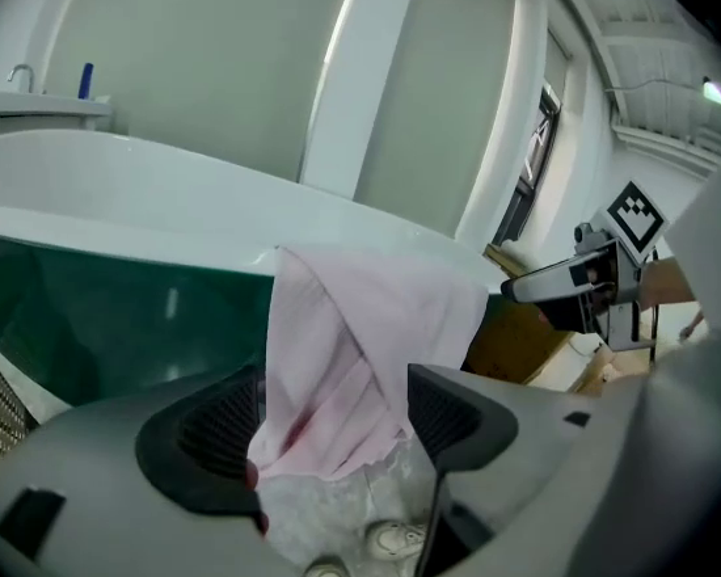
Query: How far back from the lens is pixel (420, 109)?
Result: 73.1cm
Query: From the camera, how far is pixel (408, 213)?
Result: 103.8cm
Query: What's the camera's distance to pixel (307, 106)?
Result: 58.6cm
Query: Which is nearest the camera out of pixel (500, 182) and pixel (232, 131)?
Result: pixel (232, 131)
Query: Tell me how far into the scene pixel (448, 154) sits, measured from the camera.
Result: 90.7cm
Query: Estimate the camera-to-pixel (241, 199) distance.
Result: 52.8cm
